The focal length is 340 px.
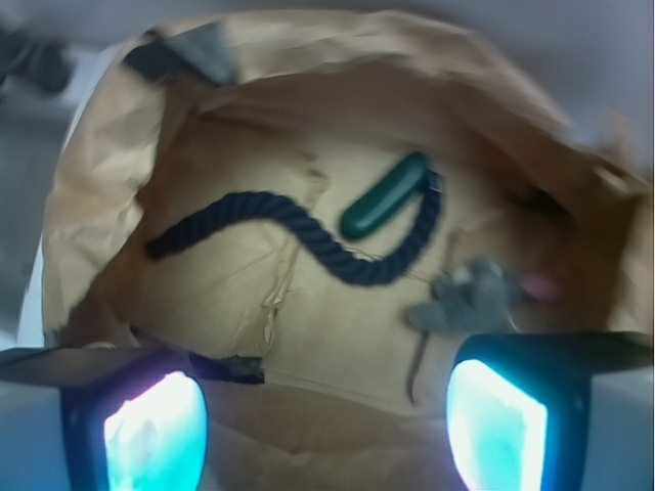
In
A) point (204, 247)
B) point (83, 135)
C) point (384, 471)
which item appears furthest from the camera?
point (204, 247)

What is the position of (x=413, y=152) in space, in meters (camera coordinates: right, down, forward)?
(0.066, -0.063, 0.217)

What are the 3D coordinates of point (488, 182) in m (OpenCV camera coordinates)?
(0.122, -0.047, 0.227)

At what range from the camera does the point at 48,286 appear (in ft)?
0.339

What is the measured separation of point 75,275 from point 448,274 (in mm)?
203

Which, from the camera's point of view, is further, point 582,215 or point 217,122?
point 217,122

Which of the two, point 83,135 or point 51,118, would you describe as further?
point 51,118

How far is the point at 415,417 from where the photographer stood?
0.727 ft

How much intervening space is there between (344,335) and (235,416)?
0.287ft

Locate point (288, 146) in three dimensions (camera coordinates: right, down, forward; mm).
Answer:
(-15, -69, 224)

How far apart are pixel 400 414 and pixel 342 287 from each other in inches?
3.65

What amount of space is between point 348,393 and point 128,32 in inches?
11.31

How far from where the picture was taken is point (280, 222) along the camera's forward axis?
21.4 centimetres

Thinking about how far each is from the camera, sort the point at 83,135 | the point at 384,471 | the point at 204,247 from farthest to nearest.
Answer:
1. the point at 204,247
2. the point at 384,471
3. the point at 83,135

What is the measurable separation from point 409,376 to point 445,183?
13.4 cm

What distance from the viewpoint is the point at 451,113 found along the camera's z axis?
0.197m

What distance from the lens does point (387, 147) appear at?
22.5 centimetres

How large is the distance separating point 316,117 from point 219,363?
171 mm

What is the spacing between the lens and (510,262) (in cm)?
22.1

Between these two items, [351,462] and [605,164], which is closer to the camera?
[605,164]

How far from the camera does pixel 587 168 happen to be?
13.7cm

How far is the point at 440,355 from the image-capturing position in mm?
225

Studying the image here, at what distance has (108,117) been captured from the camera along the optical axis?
11.2 centimetres
